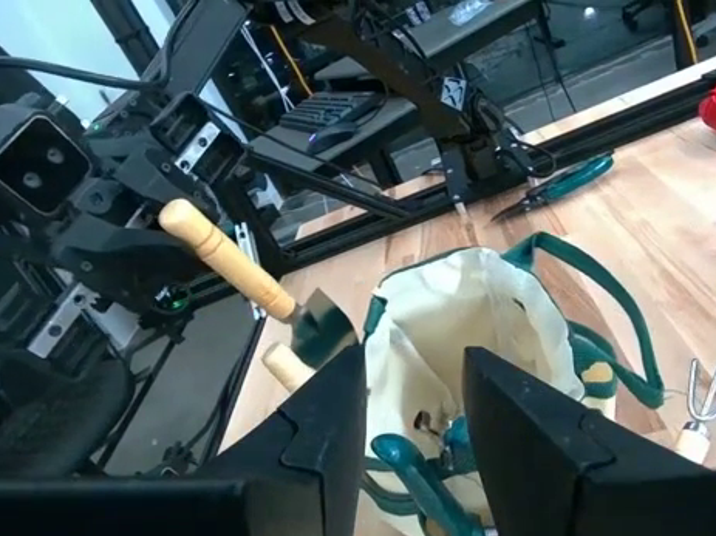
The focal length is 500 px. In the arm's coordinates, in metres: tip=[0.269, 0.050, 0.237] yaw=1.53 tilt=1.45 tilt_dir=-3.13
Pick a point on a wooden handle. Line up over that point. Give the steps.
Wooden handle: at (184, 223)
Spot straight below the gripper: below the picture
Gap right in the picture ~ -0.099 m
Gap up in the picture ~ 0.133 m
Picture right, in the arm's axes = (cos(yaw), sin(yaw)) = (cos(1.53), sin(1.53)) = (0.041, 0.999)
Picture up, in the arm's axes = (-sin(yaw), cos(yaw)) = (-0.999, 0.041)
Move = gap right * picture right + gap up * picture up = -0.099 * (0.041, 0.999) + 0.133 * (-0.999, 0.041) = (-0.137, -0.093) m
Goal = tip + move = (0.269, 0.050) + (-0.137, -0.093) = (0.132, -0.043) m
Length of the move = sqrt((-0.137)**2 + (-0.093)**2) = 0.166 m
Lined up before moving (within 0.02 m)? 0.166 >= 0.02, so no
